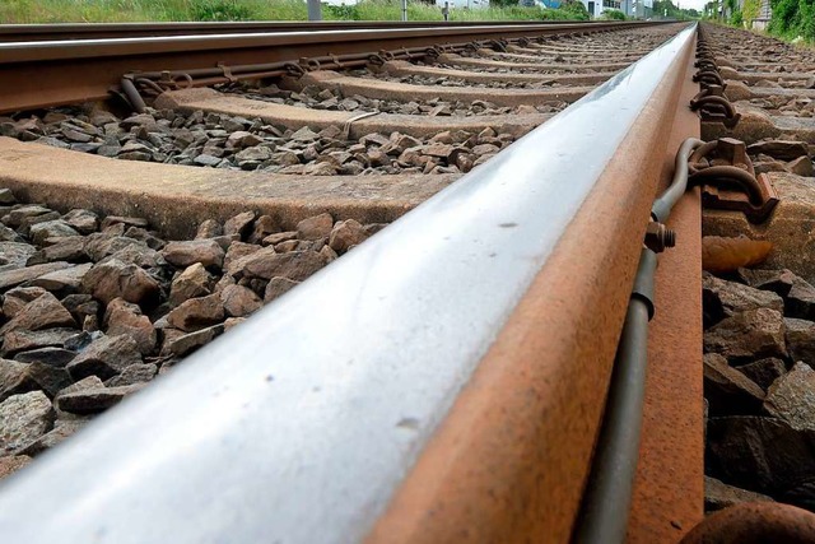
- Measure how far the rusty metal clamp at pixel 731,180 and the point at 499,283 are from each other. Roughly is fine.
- Approximately 0.8 m
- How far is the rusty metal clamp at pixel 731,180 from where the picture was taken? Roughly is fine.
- Approximately 1.5 m
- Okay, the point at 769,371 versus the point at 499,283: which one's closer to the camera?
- The point at 499,283
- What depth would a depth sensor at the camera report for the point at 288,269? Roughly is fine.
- Approximately 1.4 m
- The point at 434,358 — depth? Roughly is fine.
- Approximately 0.8 m
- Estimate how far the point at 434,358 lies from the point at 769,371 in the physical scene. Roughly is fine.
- Approximately 0.7 m
